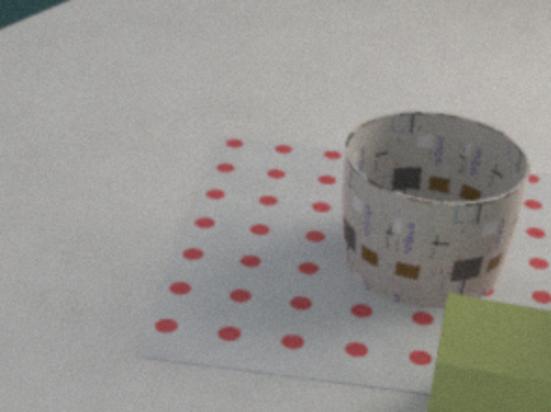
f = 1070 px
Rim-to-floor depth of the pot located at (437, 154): 0.072 m
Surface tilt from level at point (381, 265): 84°
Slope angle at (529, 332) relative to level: 0°
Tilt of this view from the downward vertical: 58°
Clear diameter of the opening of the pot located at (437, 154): 0.107 m
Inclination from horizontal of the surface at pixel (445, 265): 86°
